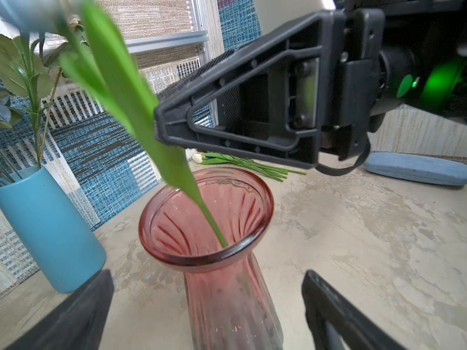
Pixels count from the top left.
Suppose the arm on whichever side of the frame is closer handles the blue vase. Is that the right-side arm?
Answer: No
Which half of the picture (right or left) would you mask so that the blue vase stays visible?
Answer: Right
